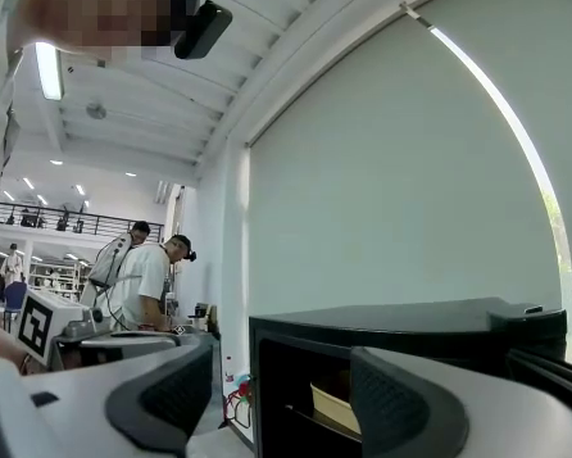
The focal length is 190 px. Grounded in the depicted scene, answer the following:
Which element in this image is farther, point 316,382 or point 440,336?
point 316,382

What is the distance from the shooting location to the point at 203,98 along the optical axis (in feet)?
5.42

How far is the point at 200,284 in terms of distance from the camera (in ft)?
5.98

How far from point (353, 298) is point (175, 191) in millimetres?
6826

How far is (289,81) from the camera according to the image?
1320mm

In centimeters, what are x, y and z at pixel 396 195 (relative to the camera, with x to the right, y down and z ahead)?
(45.3, -14.6, 74.2)

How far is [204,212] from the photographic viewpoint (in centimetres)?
207.1

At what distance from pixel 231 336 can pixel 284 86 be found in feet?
6.43

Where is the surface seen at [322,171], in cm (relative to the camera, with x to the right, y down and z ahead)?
(20.7, -33.1, 109.5)

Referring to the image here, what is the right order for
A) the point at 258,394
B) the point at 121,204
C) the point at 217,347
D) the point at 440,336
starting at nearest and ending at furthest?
the point at 440,336
the point at 258,394
the point at 217,347
the point at 121,204

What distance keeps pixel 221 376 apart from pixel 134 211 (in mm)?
6777

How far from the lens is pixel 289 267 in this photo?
1.18m

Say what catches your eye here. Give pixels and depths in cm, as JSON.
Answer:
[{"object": "tan container", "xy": [332, 407], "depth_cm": 22.5}]

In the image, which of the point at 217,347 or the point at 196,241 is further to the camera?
the point at 196,241

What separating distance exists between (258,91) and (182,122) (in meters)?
0.98

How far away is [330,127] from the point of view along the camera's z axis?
3.598ft

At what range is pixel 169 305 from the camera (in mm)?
2691

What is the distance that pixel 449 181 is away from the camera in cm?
58.6
